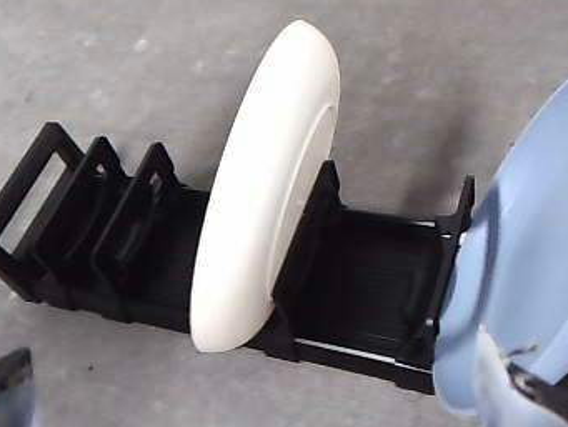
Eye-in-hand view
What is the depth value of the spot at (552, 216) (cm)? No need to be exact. About 42 cm.
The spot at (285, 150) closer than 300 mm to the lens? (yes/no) No.
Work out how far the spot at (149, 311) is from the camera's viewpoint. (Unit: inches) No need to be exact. About 20 in.
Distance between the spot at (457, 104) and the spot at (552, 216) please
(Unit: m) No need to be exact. About 0.18 m.
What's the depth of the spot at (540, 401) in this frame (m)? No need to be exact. About 0.11 m.
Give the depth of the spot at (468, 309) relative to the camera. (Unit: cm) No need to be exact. About 46 cm.
